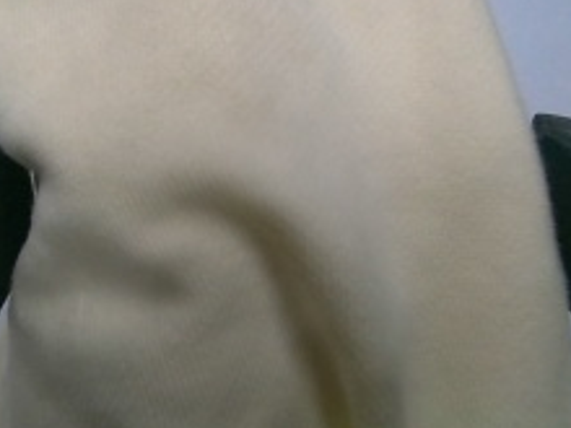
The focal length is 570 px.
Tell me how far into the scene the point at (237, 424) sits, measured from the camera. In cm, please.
6.5 cm

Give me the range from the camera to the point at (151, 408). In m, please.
0.063 m

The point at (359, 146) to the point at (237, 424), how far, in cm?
3.4 cm

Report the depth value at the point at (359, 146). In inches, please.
2.3 in

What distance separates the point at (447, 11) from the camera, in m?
0.060 m

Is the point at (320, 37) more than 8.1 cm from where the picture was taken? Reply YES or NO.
NO

